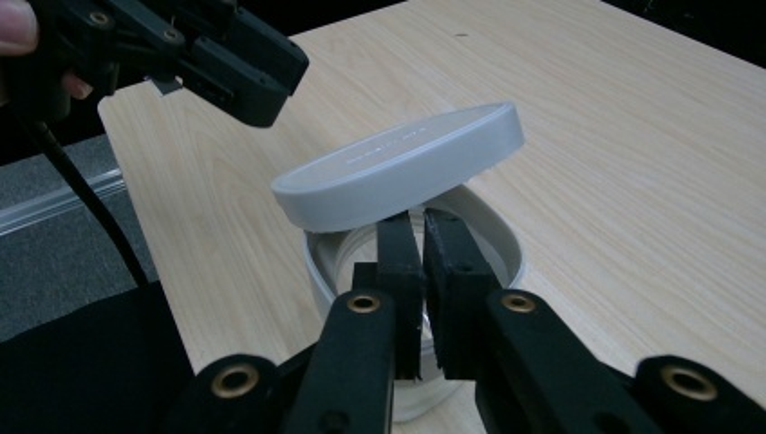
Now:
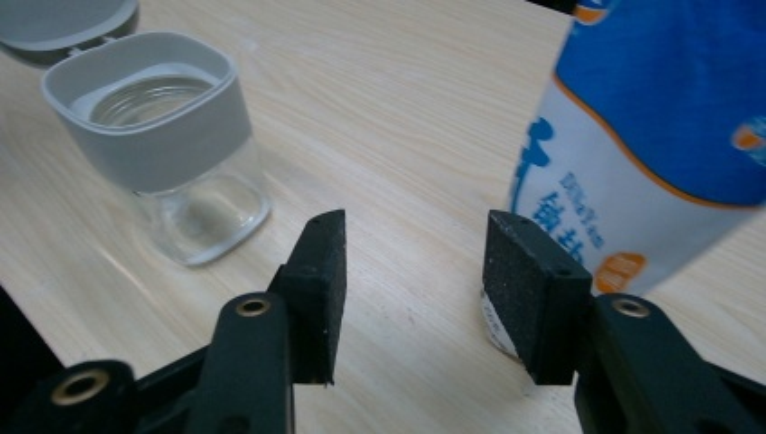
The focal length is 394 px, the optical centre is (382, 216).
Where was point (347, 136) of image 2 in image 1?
[561, 259]
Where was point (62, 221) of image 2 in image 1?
[254, 311]
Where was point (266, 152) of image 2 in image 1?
hidden
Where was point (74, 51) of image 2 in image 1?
hidden
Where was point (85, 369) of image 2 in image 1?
on the gripper
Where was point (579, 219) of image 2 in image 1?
out of view
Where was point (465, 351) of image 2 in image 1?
out of view
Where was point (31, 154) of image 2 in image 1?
[231, 216]
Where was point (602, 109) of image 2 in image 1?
out of view
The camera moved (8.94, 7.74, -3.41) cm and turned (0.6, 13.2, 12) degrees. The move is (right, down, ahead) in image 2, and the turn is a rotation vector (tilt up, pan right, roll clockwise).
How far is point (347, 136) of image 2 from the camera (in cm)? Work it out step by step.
Match in image 1: (561, 259)
Lens distortion: small
Corrected for the turn = (561, 259) rotated by (-0.6, -13.2, -12) degrees = (466, 234)
Parallax in x = 466 − 347 = 119 px
Pixels from centre = 466 − 382 = 84 px
Depth = (focal length × move right − pixels from centre × move ahead) / parallax = (394 × 8.94 − 84 × (-3.41)) / 119 = (3522.36 − (-286.44)) / 119 = 3808.8 / 119 = 32.0 cm
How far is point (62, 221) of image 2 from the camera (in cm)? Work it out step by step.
Match in image 1: (254, 311)
Lens distortion: small
Corrected for the turn = (254, 311) rotated by (-0.6, -13.2, -12) degrees = (170, 363)
Parallax in y = 363 − 221 = 142 px
Pixels from centre = 363 − 216 = 147 px
Depth = (focal length × move down − pixels from centre × move ahead) / parallax = (394 × 7.74 − 147 × (-3.41)) / 142 = (3049.56 − (-501.27)) / 142 = 3550.83 / 142 = 25.0 cm
